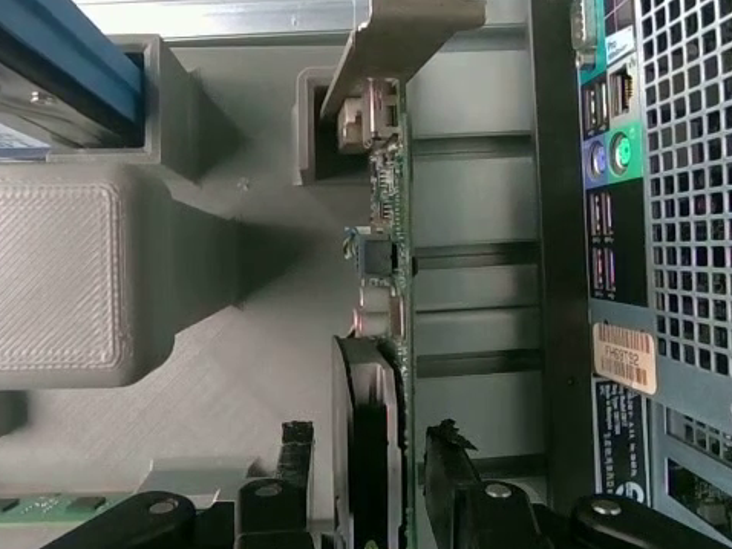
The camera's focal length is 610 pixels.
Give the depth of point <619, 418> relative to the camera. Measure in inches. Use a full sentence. Seen from the camera, point <619, 418> lies at a depth of 8.3 inches.
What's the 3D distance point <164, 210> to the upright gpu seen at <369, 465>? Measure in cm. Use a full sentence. The distance from point <164, 210> to the upright gpu seen at <369, 465> is 8.3 centimetres.
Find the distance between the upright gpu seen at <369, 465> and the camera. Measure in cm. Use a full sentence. The upright gpu seen at <369, 465> lies at roughly 14.1 centimetres from the camera.
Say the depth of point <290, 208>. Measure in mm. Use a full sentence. Point <290, 208> is at a depth of 214 millimetres.
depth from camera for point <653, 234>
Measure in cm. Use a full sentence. Point <653, 234> sits 16.7 centimetres from the camera.
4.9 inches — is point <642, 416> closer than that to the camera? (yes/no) no
